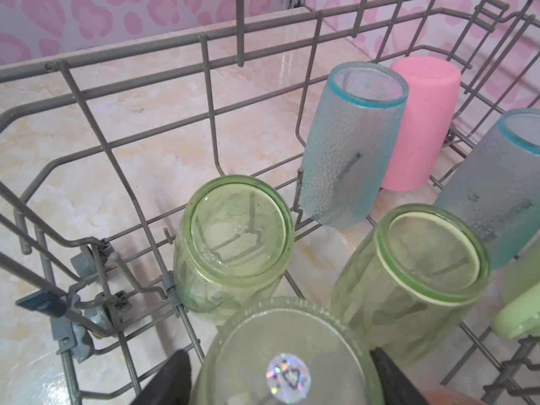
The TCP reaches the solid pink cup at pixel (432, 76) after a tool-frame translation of fourteen centimetres right, nine centimetres up and nineteen centimetres forward.
